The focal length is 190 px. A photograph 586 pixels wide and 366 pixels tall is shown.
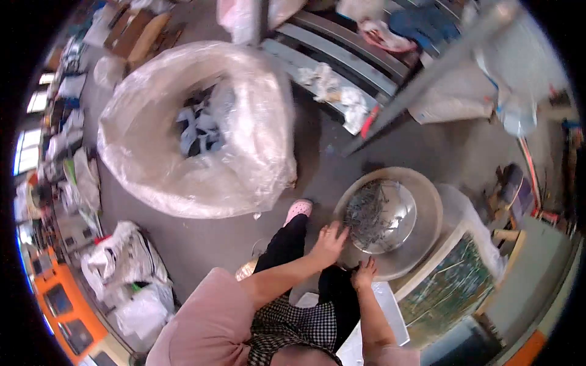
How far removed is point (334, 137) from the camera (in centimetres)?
86.3

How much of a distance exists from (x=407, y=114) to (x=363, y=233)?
26.03 inches

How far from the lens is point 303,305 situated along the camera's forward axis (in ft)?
3.085

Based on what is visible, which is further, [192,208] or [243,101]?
[192,208]

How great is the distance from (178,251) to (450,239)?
169.2 centimetres

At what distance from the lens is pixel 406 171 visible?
30.01 inches

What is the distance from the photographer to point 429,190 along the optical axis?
725 millimetres

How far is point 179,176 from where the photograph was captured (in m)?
0.567

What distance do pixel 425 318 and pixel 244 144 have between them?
4.371 feet

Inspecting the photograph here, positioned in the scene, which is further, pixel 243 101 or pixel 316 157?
pixel 316 157

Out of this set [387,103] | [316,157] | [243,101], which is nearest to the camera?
[243,101]

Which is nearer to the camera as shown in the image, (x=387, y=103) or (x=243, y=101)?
(x=243, y=101)

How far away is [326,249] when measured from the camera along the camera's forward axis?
1.581ft

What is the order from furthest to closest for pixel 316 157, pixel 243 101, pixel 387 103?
pixel 316 157, pixel 387 103, pixel 243 101

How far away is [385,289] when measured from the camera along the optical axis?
785 millimetres

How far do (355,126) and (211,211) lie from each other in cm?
52.8

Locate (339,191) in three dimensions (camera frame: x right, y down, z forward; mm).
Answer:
(185, 13, 914)

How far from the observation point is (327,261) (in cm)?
46.6

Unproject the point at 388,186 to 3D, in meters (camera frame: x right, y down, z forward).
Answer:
(0.428, -0.011, 0.867)

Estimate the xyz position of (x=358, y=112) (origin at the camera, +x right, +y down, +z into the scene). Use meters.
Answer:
(0.174, -0.238, 0.527)

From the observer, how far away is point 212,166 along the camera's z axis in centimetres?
61.6

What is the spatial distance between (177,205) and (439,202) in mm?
1056

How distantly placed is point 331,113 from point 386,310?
96.1 cm
